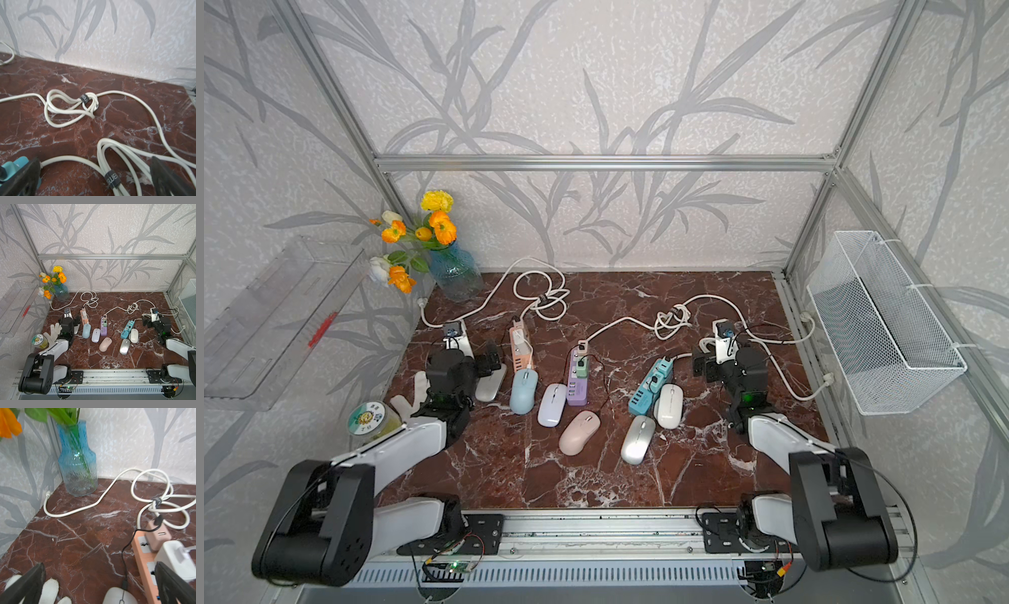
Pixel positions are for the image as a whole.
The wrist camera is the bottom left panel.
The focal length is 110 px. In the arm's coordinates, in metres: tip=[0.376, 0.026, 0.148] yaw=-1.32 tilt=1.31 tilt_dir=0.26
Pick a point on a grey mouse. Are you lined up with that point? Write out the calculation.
Grey mouse: pixel (120, 595)
Going straight down, the gripper lands at: (103, 599)
Offset right in the picture ≈ 0.027 m
Offset up in the picture ≈ 0.004 m
Picture right, in the arm's axes = (cos(yaw), sin(yaw)) = (cos(-1.32), sin(-1.32)) = (0.248, -0.969)
Picture up, in the arm's axes = (-sin(yaw), cos(yaw)) = (0.969, 0.248)
Move = offset right · picture right + offset up · picture up = 0.027 · (0.248, -0.969) + 0.004 · (0.969, 0.248) = (0.011, -0.025) m
Target = tip + move = (0.376, 0.026) + (0.011, -0.025) = (0.387, 0.001) m
Length of the move = √(0.011² + (-0.025)²) = 0.027 m
Lined up (within 0.02 m)? 0.027 ≥ 0.02, so no
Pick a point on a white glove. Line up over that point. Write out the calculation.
White glove: pixel (49, 591)
Going straight down, the gripper lands at: (103, 599)
Offset right in the picture ≈ -0.097 m
Offset up in the picture ≈ 0.015 m
Picture right, in the arm's axes = (cos(yaw), sin(yaw)) = (cos(-1.32), sin(-1.32)) = (0.248, -0.969)
Picture up, in the arm's axes = (-sin(yaw), cos(yaw)) = (0.969, 0.248)
Move = offset right · picture right + offset up · picture up = -0.097 · (0.248, -0.969) + 0.015 · (0.969, 0.248) = (-0.010, 0.098) m
Target = tip + move = (0.376, 0.026) + (-0.010, 0.098) = (0.366, 0.124) m
Length of the move = √((-0.010)² + 0.098²) = 0.099 m
Lined up already (within 0.02 m)? 0.099 ≥ 0.02, so no
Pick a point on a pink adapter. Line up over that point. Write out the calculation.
Pink adapter: pixel (157, 537)
Going straight down, the gripper lands at: (103, 599)
Offset right in the picture ≈ 0.092 m
Offset up in the picture ≈ 0.063 m
Picture right, in the arm's axes = (cos(yaw), sin(yaw)) = (cos(-1.32), sin(-1.32)) = (0.248, -0.969)
Picture up, in the arm's axes = (-sin(yaw), cos(yaw)) = (0.969, 0.248)
Move = offset right · picture right + offset up · picture up = 0.092 · (0.248, -0.969) + 0.063 · (0.969, 0.248) = (0.084, -0.074) m
Target = tip + move = (0.376, 0.026) + (0.084, -0.074) = (0.460, -0.048) m
Length of the move = √(0.084² + (-0.074)²) = 0.112 m
Lined up already (within 0.02 m)? 0.112 ≥ 0.02, so no
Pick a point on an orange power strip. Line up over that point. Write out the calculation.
Orange power strip: pixel (141, 561)
Going straight down, the gripper lands at: (103, 599)
Offset right in the picture ≈ 0.070 m
Offset up in the picture ≈ 0.047 m
Picture right, in the arm's axes = (cos(yaw), sin(yaw)) = (cos(-1.32), sin(-1.32)) = (0.248, -0.969)
Picture up, in the arm's axes = (-sin(yaw), cos(yaw)) = (0.969, 0.248)
Move = offset right · picture right + offset up · picture up = 0.070 · (0.248, -0.969) + 0.047 · (0.969, 0.248) = (0.063, -0.056) m
Target = tip + move = (0.376, 0.026) + (0.063, -0.056) = (0.439, -0.030) m
Length of the move = √(0.063² + (-0.056)²) = 0.084 m
Lined up already (within 0.02 m)? 0.084 ≥ 0.02, so no
